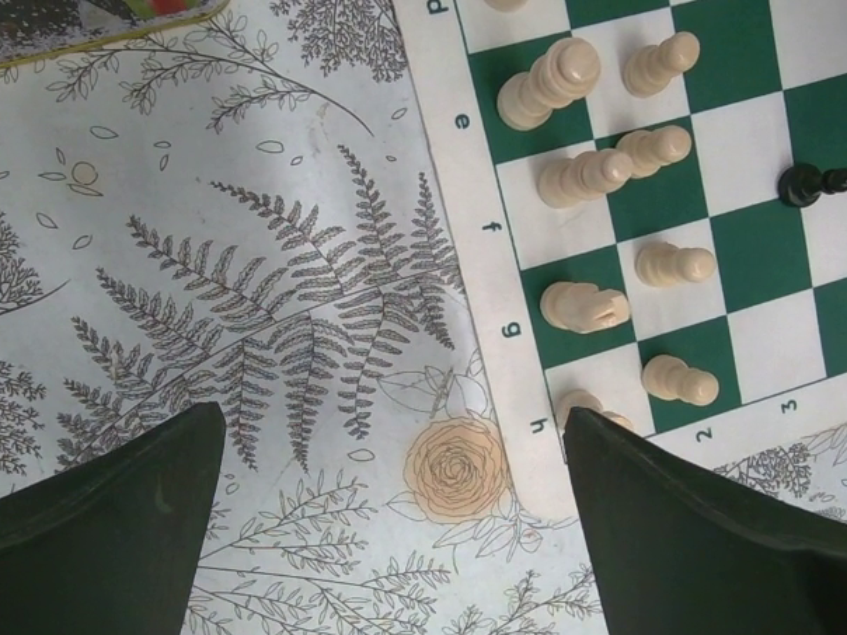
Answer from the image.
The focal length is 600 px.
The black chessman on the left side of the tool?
no

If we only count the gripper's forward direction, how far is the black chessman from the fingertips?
9.9 centimeters

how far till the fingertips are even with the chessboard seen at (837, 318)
7.5 centimeters

